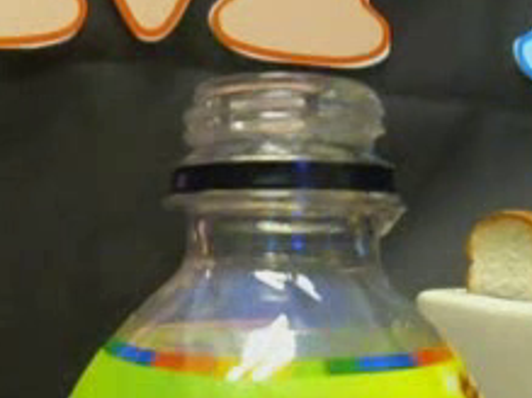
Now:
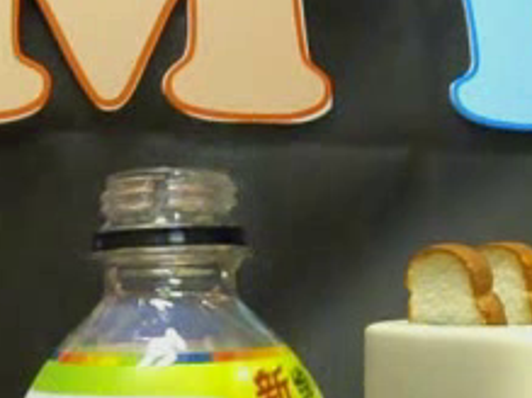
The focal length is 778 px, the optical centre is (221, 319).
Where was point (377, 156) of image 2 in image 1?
[432, 111]
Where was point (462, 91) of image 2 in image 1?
[527, 48]
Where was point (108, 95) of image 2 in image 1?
[148, 25]
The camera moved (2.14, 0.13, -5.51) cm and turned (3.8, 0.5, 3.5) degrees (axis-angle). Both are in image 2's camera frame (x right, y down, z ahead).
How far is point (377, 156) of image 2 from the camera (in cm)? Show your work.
Same point in image 1: (432, 111)
Lens distortion: too large to triangulate
Depth ~ 74.7 cm
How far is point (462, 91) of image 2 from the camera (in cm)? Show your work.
Same point in image 1: (527, 48)
Lens distortion: too large to triangulate
Depth ~ 75.2 cm
